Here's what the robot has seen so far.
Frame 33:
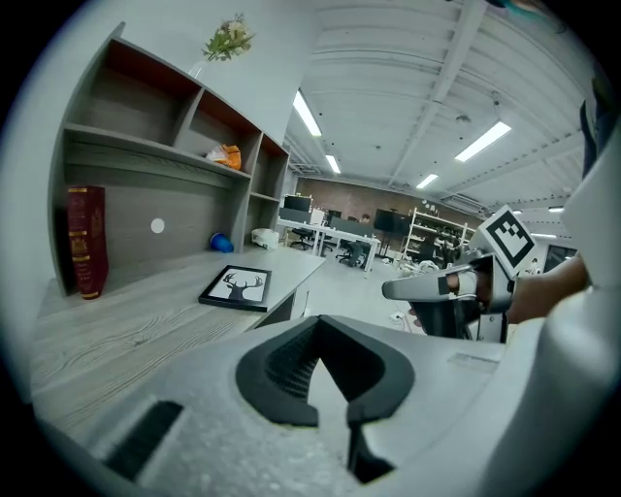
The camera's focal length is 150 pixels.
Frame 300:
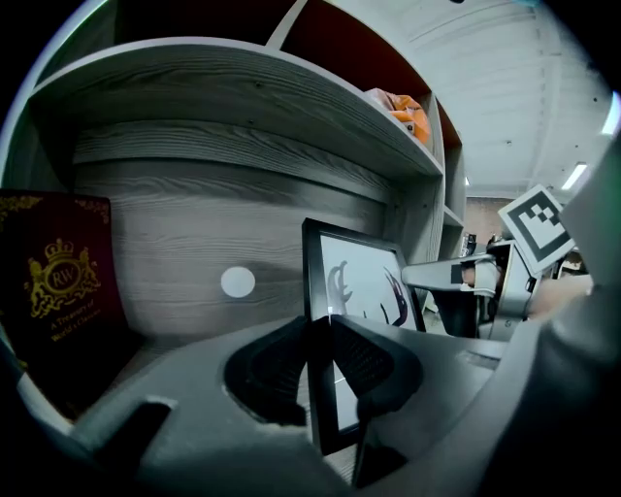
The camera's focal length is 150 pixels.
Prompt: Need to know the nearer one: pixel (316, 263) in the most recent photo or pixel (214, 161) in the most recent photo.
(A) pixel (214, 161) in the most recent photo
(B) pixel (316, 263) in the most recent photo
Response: (B)

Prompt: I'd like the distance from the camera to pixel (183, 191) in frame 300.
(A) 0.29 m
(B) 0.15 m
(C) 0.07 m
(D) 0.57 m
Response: (B)

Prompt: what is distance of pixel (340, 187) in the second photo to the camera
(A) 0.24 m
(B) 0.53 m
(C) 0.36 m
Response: (A)

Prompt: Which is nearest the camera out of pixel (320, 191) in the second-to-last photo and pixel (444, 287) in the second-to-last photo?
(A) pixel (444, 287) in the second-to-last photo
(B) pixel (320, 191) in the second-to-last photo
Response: (A)

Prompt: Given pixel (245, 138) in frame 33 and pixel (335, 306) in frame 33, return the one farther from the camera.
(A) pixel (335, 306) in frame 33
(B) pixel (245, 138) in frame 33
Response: (A)

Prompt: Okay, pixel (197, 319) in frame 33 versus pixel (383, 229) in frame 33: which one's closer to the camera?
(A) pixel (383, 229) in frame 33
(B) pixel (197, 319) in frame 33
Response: (B)

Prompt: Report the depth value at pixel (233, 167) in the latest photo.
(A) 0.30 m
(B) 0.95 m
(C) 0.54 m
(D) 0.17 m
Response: (D)

